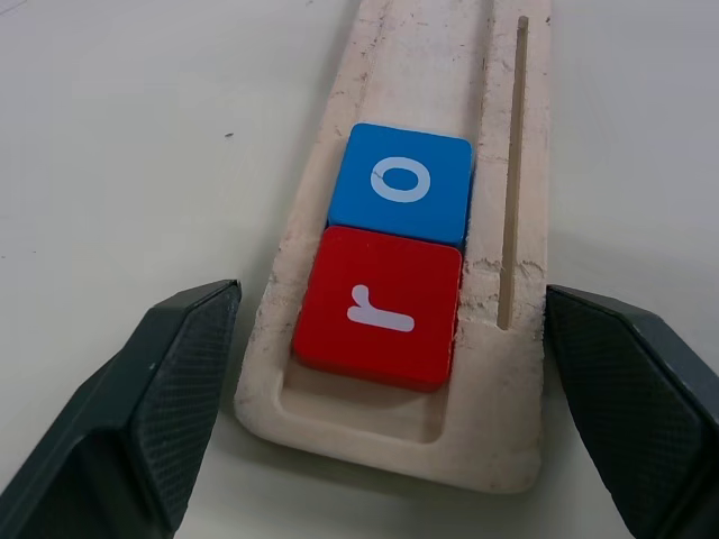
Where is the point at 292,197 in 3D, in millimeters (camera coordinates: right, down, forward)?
(-19, -22, 127)

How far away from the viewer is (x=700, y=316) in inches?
4.25

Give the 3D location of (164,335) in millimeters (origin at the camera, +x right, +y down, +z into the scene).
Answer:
(-30, 10, 68)

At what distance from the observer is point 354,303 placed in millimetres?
88

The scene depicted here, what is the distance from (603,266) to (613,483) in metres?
0.063

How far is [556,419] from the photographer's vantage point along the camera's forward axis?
9.6cm

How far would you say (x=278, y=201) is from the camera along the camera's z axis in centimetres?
12.6

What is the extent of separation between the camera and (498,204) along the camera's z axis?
105mm

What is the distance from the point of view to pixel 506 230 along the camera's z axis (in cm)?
10.2

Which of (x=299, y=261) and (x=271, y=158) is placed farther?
(x=271, y=158)

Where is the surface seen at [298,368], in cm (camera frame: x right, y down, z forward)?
(-1.2, 1.9, 8.9)

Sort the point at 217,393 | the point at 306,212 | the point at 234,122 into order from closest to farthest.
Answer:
the point at 217,393
the point at 306,212
the point at 234,122

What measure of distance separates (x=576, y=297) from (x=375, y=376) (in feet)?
0.140

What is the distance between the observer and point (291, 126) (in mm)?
140

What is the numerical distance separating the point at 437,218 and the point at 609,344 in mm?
42

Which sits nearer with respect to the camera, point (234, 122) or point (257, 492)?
point (257, 492)

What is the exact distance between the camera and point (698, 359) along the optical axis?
0.210 feet

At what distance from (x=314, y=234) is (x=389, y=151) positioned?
0.028 m

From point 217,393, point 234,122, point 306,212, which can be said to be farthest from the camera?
point 234,122

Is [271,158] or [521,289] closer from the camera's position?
[521,289]

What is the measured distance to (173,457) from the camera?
0.215 feet

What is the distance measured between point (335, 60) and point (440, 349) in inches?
4.61

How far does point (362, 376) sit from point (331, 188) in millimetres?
48
